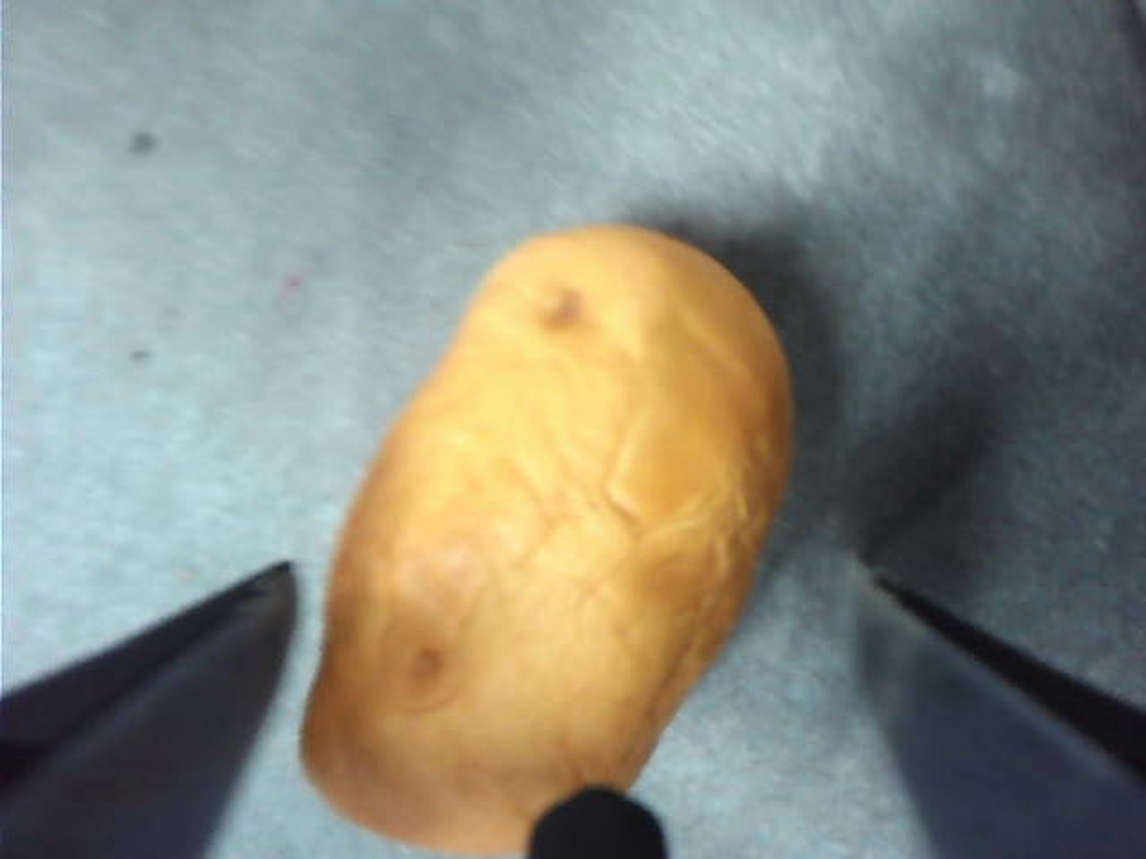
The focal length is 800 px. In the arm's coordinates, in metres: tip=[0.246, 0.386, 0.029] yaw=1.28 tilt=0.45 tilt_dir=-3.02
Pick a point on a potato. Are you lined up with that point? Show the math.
Potato: at (563, 514)
Where the gripper would land: (586, 582)
Offset right in the image ~ 0.004 m
Offset up in the image ~ 0.014 m
Image right, in the arm's axes = (cos(yaw), sin(yaw)) = (cos(1.28), sin(1.28)) = (0.287, 0.958)
Image up, in the arm's axes = (-sin(yaw), cos(yaw)) = (-0.958, 0.287)
Move = offset right * image right + offset up * image up = 0.004 * (0.287, 0.958) + 0.014 * (-0.958, 0.287) = (-0.012, 0.008) m
Goal = tip + move = (0.246, 0.386) + (-0.012, 0.008) = (0.234, 0.394) m
Distance to move = sqrt((-0.012)**2 + 0.008**2) = 0.014 m
Lined up (within 0.02 m)? 0.014 < 0.02, so yes
